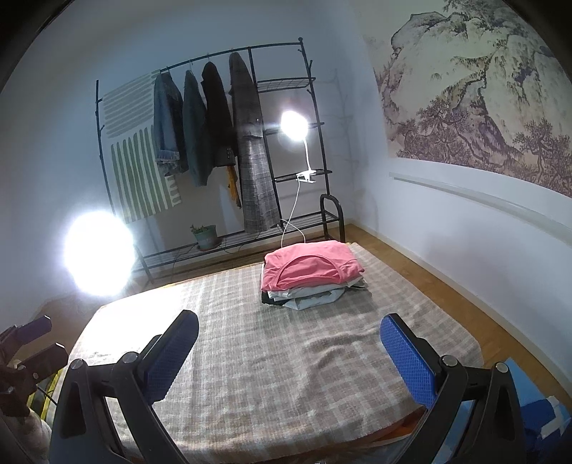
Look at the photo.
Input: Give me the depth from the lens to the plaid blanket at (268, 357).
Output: About 41.4 cm from the camera.
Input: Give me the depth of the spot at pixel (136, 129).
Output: About 90.6 cm from the camera.
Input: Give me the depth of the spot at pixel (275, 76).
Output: About 126.4 cm from the camera.
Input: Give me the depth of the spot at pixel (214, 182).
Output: About 150.7 cm from the camera.
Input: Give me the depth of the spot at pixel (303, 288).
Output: About 54.4 cm from the camera.
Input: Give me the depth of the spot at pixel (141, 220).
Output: About 144.6 cm from the camera.
